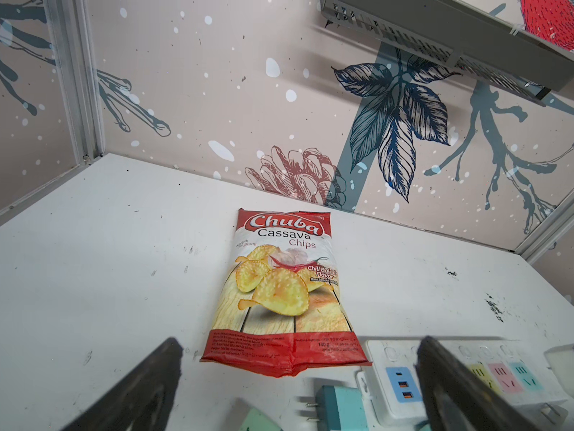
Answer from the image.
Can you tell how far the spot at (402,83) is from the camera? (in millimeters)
Approximately 503 millimeters.
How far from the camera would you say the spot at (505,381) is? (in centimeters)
Its depth is about 31.5 centimeters.
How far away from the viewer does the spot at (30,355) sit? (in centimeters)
About 24.1 centimeters from the camera.
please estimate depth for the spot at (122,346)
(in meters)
0.266 meters.
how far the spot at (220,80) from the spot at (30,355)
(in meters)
Straight line: 0.472 meters.
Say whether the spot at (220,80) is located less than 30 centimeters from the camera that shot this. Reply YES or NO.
NO
